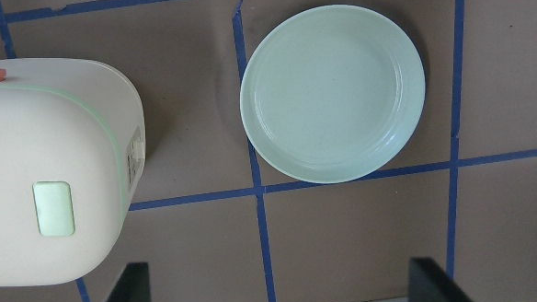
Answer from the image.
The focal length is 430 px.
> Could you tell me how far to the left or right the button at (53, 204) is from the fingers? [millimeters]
From here, 151 mm left.
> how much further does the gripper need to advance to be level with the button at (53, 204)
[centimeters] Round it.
Roughly 15 cm.
